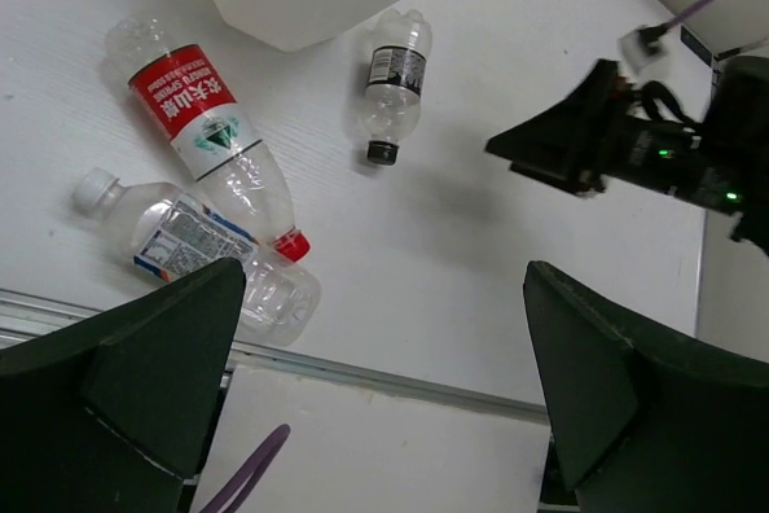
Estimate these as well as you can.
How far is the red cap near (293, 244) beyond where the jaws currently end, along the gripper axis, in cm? 17.5 centimeters
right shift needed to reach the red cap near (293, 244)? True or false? false
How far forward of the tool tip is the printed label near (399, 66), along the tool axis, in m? 0.344 meters
